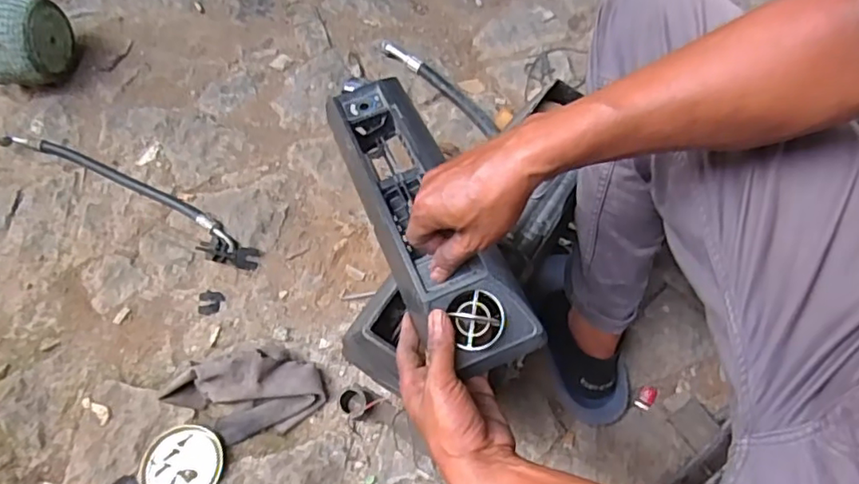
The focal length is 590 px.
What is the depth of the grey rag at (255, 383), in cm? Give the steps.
Endpoints: (159, 399), (314, 363)
True span: about 21.8 cm
Span in pixels = sqrt((314 - 159)^2 + (399 - 363)^2) = 159 px
Distance = focal length * true span / span in pixels = 590 * 21.8 / 159 = 80.9 cm
